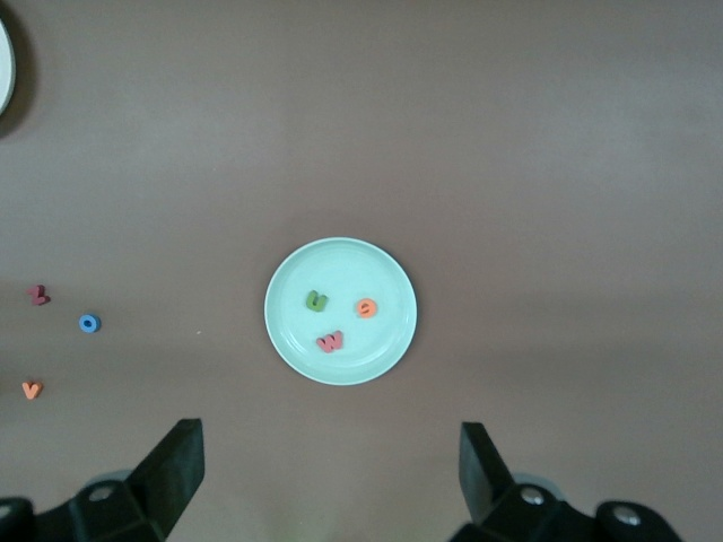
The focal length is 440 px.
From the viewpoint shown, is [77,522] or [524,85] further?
[524,85]

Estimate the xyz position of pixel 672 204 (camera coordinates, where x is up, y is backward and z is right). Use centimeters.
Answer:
(8.7, -55.1, 39.3)

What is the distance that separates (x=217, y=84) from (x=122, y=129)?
13.9 centimetres

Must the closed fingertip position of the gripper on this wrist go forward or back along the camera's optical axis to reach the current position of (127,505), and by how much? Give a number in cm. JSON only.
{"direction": "back", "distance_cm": 6.0}

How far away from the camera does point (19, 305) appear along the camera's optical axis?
609mm

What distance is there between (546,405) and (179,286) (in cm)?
53.3

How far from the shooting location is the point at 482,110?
540mm

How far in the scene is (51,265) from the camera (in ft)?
1.959

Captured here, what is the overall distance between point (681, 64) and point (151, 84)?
2.142ft

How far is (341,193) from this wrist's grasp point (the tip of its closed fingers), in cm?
43.3

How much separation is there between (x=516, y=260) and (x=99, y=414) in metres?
0.632

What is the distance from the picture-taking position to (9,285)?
60.5 centimetres

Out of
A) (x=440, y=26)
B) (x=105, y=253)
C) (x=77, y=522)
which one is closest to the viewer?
(x=77, y=522)

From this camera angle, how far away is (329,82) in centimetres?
54.1

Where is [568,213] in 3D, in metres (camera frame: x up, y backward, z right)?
(0.076, -0.558, 0.262)

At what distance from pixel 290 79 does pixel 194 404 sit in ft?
1.524

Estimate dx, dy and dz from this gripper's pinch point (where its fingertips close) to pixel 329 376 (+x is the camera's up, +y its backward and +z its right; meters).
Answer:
(-0.081, -0.427, -0.036)

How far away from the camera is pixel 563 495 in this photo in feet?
2.060

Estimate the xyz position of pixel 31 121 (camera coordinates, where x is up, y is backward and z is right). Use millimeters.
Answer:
(197, -564, -434)

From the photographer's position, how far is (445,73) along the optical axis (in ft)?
1.753

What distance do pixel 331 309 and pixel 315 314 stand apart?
22 millimetres

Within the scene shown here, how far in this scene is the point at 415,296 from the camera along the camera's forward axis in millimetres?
577

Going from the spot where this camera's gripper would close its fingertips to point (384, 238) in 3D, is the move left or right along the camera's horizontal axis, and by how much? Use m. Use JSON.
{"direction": "right", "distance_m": 0.037}

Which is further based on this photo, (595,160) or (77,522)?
(595,160)

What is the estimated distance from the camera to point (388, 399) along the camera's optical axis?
0.612m

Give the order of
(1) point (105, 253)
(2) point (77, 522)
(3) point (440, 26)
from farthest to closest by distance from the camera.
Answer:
(1) point (105, 253) → (3) point (440, 26) → (2) point (77, 522)

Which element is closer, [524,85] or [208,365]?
[524,85]
